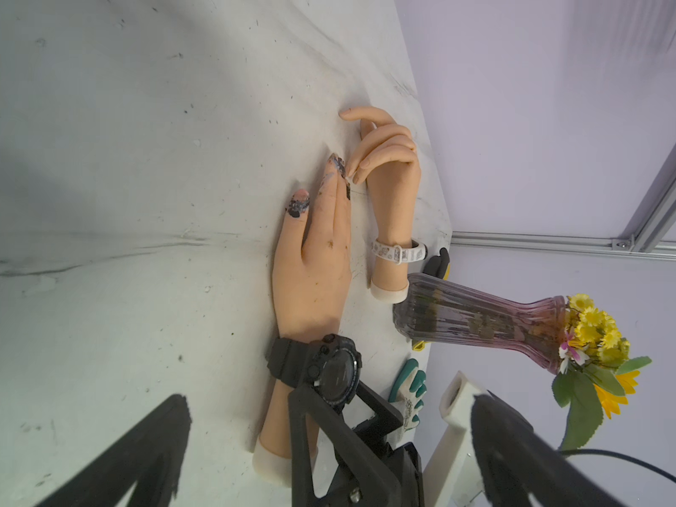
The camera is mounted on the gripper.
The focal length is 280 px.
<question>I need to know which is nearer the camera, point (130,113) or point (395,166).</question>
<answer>point (130,113)</answer>
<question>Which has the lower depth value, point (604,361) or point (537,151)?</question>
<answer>point (604,361)</answer>
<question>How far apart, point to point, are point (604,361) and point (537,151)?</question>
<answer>365 mm</answer>
